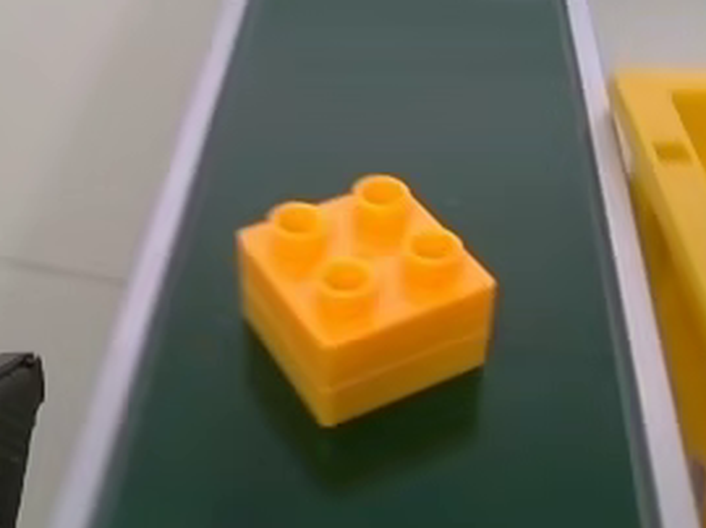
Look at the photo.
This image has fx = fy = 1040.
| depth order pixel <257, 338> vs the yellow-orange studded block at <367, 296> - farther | pixel <257, 338> |
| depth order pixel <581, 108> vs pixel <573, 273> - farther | pixel <581, 108> |
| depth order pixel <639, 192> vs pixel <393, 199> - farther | pixel <639, 192> |
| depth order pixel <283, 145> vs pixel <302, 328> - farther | pixel <283, 145> |
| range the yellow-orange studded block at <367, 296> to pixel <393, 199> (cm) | 2.2 |
